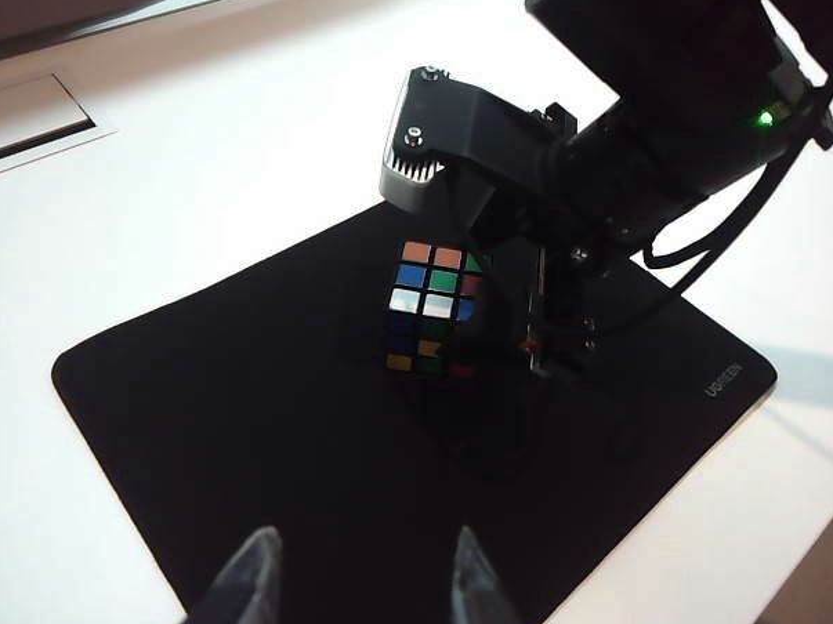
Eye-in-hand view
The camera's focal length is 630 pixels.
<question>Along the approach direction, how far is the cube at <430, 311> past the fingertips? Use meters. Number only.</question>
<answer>0.241</answer>
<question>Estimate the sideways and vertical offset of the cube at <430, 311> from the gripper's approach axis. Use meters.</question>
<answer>right by 0.008 / down by 0.094</answer>
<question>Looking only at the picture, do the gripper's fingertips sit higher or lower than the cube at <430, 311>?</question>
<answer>lower</answer>
